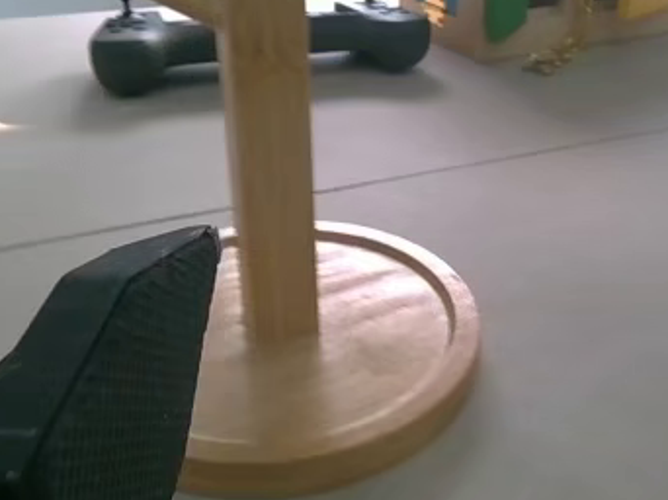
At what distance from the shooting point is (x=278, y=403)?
20.8 cm

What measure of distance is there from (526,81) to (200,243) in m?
0.42

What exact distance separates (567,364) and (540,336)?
0.050ft

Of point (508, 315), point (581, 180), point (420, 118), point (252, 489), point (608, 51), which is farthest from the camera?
point (608, 51)

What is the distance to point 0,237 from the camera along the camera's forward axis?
12.04 inches

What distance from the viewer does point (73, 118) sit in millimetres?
426

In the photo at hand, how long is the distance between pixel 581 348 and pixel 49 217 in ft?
0.69

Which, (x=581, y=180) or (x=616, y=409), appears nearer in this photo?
(x=616, y=409)

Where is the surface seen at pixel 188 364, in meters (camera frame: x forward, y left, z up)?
(0.094, 0.017, -0.013)

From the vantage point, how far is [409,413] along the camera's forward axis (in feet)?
0.68

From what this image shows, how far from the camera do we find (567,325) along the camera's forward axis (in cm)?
25.2

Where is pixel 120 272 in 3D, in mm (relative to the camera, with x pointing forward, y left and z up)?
(81, 21, -2)

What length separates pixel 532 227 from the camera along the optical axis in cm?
31.2

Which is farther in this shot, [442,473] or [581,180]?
[581,180]

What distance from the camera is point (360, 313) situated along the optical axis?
24.9cm

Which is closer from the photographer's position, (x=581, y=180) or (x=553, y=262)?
(x=553, y=262)

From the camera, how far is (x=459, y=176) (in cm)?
35.9

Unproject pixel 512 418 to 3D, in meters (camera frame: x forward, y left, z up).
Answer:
(0.214, -0.050, -0.047)

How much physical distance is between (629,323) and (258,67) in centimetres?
14.8

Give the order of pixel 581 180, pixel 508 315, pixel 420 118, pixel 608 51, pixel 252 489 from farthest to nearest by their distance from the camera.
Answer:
1. pixel 608 51
2. pixel 420 118
3. pixel 581 180
4. pixel 508 315
5. pixel 252 489

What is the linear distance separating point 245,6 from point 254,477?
113mm

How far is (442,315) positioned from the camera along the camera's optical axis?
0.25m
